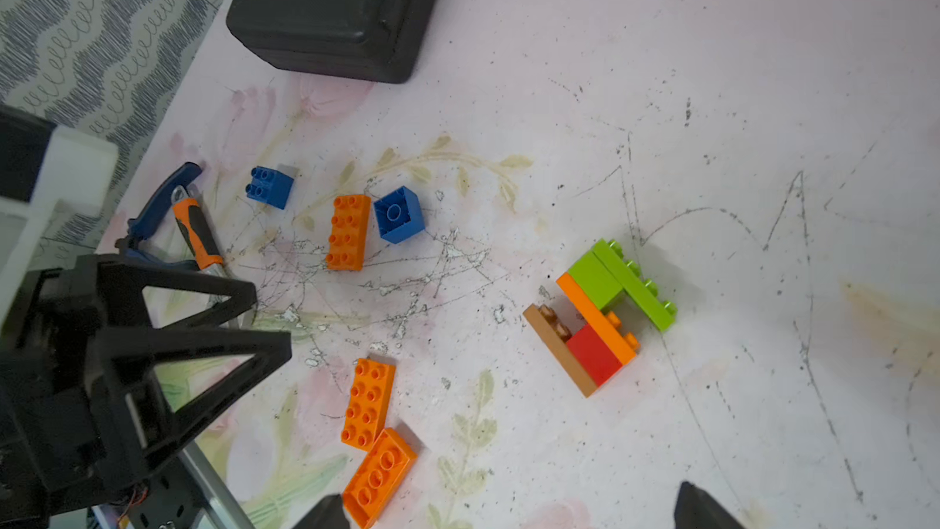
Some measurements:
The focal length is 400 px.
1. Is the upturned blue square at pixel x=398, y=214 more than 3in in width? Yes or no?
no
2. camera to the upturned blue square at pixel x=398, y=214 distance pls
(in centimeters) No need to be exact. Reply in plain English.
Relative to the camera, the upturned blue square at pixel x=398, y=214 sits at a depth of 33cm.
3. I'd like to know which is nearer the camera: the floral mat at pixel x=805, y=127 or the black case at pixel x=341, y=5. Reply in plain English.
Depth-wise, of the floral mat at pixel x=805, y=127 and the black case at pixel x=341, y=5, the nearer is the floral mat.
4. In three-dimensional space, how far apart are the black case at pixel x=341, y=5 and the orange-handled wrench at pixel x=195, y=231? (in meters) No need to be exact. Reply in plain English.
A string stretched from the black case at pixel x=341, y=5 to the orange-handled wrench at pixel x=195, y=231 would measure 0.27m.
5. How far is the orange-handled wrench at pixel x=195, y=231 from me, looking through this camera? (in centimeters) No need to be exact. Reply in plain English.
In this image, the depth of the orange-handled wrench at pixel x=195, y=231 is roughly 42cm.
